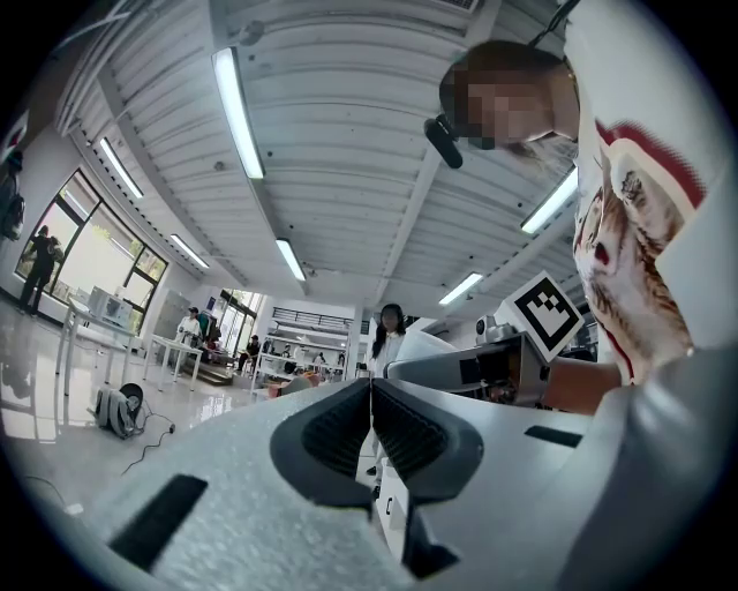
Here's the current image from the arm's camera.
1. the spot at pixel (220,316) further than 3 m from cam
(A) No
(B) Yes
(B)
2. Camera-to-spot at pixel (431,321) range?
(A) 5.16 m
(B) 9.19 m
(A)
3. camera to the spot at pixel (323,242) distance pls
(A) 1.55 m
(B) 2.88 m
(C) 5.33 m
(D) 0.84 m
(B)
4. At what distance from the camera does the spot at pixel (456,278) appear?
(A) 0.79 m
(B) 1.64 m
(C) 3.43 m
(C)
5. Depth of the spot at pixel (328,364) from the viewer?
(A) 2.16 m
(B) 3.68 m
(B)
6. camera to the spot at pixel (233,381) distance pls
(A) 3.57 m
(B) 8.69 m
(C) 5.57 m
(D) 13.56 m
(A)
